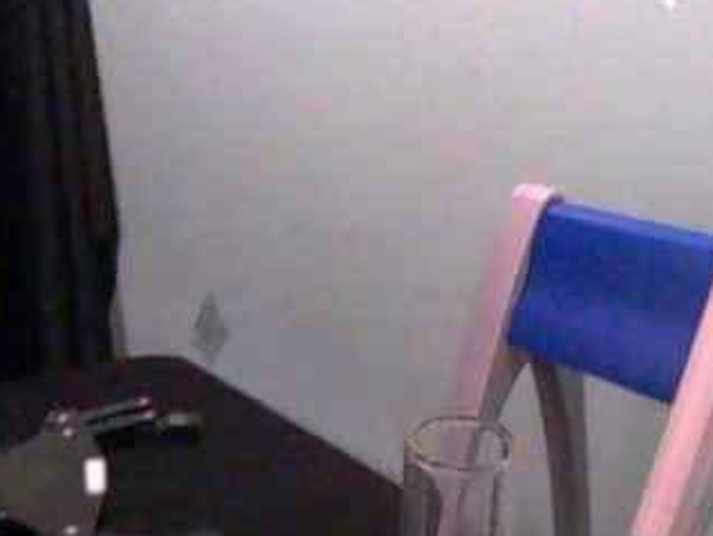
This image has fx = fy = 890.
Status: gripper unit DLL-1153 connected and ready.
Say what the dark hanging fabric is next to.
The dark fabric hangs next to the pale wall, behind the dark table.
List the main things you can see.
There is a chair, a clear glass cylinder, a dark table, dark fabric, a wall and a dark mechanical-looking object.
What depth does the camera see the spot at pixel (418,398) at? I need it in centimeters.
It's about 66.4 cm away.
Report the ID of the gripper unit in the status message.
DLL-1153
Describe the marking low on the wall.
It is a darker grey, roughly diamond-shaped patch.
